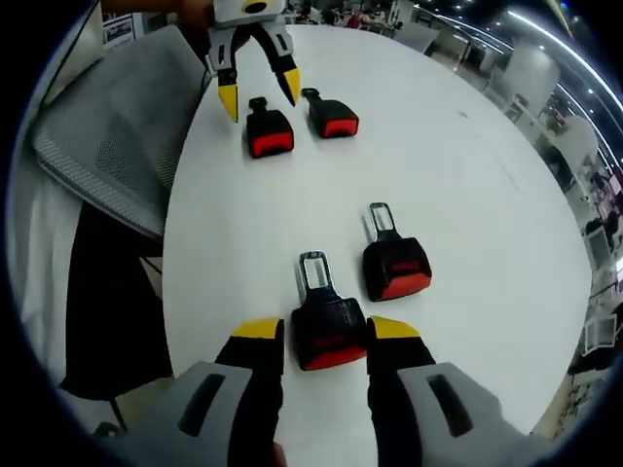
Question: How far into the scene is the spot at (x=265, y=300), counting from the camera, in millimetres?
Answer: 159 millimetres

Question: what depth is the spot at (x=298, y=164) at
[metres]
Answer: 0.236 metres

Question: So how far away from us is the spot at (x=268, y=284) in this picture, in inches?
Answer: 6.5 inches

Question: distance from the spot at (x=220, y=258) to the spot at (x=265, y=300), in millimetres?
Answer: 56 millimetres

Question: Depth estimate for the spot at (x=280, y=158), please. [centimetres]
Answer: 23.8 centimetres

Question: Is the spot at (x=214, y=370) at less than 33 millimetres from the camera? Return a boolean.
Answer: false

